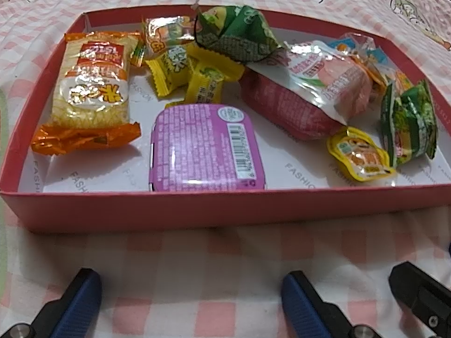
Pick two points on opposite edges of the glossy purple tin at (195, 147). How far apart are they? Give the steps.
Actual span: about 4.6 cm
Edges: (152, 149), (257, 146)
Span in pixels = sqrt((257 - 152)^2 + (149 - 146)^2) = 105 px
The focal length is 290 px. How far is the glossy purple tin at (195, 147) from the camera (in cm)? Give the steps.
Distance = focal length * actual span / span in pixels = 290 * 4.6 / 105 = 12.7 cm
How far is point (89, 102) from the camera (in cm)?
12.3
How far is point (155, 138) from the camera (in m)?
0.12
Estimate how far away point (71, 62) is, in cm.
13.2
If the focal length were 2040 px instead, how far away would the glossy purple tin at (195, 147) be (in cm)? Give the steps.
Distance = focal length * actual span / span in pixels = 2040 * 4.6 / 105 = 89.4 cm
